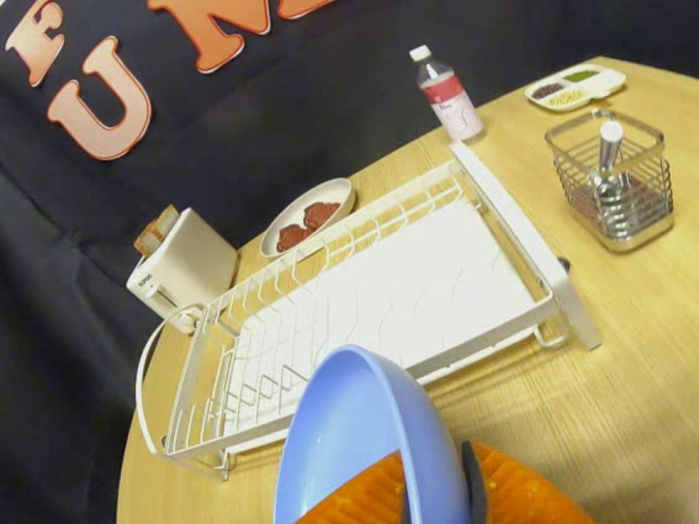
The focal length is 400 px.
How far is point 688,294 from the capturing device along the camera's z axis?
203 mm

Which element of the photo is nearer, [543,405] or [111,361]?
[543,405]

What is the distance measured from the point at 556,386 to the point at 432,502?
0.178 meters

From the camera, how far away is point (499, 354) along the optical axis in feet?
0.891

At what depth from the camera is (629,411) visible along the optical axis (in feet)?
0.582

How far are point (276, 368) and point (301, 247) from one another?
0.159 metres

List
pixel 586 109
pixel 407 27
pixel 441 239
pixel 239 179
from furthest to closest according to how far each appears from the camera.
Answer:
1. pixel 239 179
2. pixel 407 27
3. pixel 586 109
4. pixel 441 239

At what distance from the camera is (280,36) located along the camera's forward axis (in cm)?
65.3

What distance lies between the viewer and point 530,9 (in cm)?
57.5

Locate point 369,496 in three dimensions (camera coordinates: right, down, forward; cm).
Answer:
(0.2, 7.7, 9.8)

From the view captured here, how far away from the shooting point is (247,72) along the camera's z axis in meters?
0.700

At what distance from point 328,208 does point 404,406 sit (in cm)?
58.0

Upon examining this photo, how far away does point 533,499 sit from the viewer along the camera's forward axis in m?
0.083

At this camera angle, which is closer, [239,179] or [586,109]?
[586,109]

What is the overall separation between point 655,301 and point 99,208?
1.120 metres

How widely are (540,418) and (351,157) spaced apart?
706mm

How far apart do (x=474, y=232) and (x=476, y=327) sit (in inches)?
5.69

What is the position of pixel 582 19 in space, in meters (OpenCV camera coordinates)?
(0.421, -0.575, 0.564)

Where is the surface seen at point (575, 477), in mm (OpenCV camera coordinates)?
(120, 141, 170)

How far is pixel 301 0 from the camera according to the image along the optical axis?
603 millimetres

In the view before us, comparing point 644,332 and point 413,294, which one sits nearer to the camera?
point 644,332

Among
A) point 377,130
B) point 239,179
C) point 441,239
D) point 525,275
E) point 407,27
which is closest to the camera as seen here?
point 525,275

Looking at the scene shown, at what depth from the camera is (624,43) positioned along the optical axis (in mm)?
574
